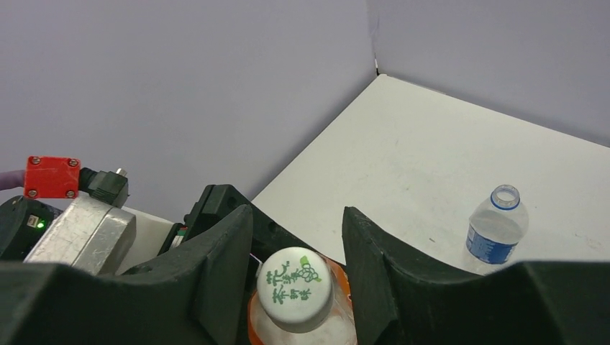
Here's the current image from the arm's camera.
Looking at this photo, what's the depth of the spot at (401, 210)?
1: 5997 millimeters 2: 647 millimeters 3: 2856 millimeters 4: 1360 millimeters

2

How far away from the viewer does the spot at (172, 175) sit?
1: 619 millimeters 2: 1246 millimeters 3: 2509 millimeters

1

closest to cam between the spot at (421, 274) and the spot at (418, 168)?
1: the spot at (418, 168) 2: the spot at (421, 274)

2

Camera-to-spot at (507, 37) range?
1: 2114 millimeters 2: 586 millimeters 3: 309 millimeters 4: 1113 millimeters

2

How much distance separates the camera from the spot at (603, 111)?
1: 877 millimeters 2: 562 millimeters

2

